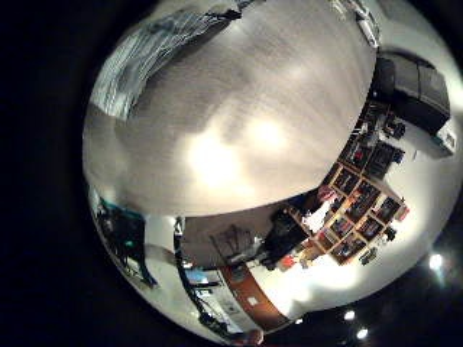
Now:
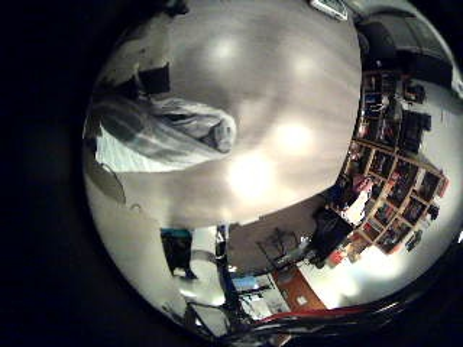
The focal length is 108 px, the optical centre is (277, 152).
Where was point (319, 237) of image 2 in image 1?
[272, 240]
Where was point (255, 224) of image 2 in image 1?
[212, 218]
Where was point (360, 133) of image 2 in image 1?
hidden
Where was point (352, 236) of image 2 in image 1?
[306, 243]
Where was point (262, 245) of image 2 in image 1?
[216, 240]
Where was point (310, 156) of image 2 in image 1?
[314, 151]
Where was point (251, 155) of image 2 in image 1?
[265, 124]
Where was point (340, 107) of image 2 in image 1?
[347, 114]
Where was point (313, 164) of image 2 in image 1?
[313, 159]
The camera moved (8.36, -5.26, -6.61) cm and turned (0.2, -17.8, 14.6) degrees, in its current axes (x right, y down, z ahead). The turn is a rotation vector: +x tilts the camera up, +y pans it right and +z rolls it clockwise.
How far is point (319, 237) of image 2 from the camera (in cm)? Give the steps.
Same point in image 1: (272, 240)
Lens distortion: too large to triangulate
Depth ≈ 205.0 cm
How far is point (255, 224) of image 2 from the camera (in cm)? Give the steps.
Same point in image 1: (212, 218)
Lens distortion: too large to triangulate
Depth ≈ 139.0 cm
